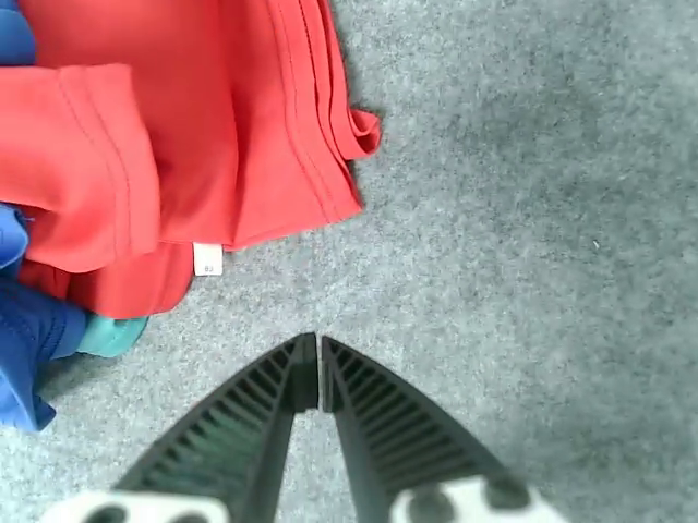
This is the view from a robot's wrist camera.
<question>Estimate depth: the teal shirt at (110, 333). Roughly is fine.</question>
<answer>24 centimeters</answer>
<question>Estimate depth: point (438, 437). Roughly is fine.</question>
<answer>9 centimeters</answer>
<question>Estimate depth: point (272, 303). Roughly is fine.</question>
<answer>26 centimeters</answer>
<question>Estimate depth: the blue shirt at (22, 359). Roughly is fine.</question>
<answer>19 centimeters</answer>
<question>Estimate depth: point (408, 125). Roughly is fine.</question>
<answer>24 centimeters</answer>
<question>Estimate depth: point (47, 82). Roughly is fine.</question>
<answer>13 centimeters</answer>
